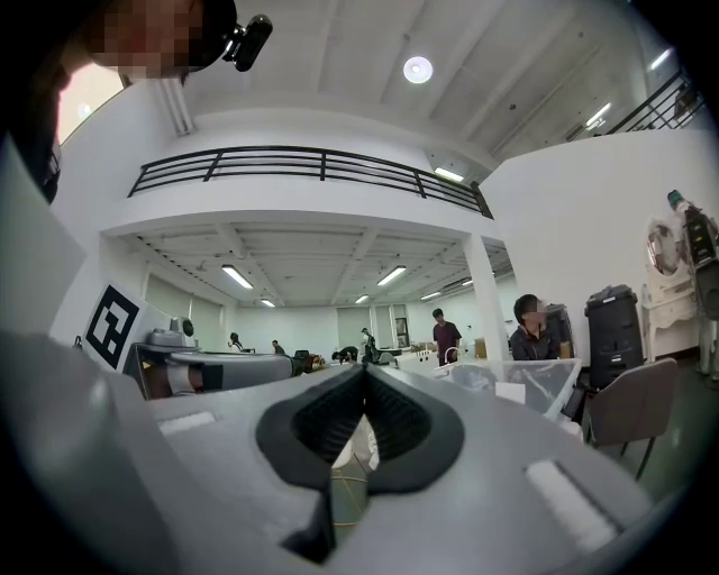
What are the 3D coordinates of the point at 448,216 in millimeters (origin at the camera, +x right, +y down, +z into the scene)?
(1214, -959, 2203)

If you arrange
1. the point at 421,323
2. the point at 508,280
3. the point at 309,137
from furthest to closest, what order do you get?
the point at 421,323 > the point at 508,280 > the point at 309,137

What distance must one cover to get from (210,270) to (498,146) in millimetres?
8874

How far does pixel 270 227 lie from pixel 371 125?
290.8 centimetres

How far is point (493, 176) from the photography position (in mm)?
2523

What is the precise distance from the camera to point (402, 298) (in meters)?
6.03

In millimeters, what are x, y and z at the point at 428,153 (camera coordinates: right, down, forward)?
(2063, -4169, 4485)

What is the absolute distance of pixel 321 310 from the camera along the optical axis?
6.30m

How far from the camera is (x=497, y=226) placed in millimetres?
2620

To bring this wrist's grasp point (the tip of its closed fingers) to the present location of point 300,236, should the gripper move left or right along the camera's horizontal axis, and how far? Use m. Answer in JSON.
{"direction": "left", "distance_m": 0.929}

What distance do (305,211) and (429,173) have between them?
2.41 meters

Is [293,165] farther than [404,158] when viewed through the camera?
No

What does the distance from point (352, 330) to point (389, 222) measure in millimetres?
4974

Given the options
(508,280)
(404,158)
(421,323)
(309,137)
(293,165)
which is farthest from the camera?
(421,323)

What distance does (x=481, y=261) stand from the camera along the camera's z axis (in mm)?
2129

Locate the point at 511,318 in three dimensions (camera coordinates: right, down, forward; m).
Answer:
(4.644, 1.124, 4.302)

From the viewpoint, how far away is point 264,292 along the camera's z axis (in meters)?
4.95

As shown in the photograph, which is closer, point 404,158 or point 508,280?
point 404,158

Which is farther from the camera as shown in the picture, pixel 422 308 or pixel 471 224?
pixel 422 308

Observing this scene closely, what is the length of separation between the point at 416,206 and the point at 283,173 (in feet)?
5.75

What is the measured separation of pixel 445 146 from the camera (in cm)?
323.4

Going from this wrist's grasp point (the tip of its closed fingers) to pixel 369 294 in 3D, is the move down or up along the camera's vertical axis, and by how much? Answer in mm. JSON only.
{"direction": "down", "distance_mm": 362}

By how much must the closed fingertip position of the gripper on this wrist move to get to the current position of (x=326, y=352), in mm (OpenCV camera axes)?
(-1405, 2529, 5862)

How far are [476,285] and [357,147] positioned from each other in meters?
3.00

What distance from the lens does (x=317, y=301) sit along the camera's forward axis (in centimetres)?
611.2

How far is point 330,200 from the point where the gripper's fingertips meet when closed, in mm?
1862

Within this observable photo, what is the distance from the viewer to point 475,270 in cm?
221.1
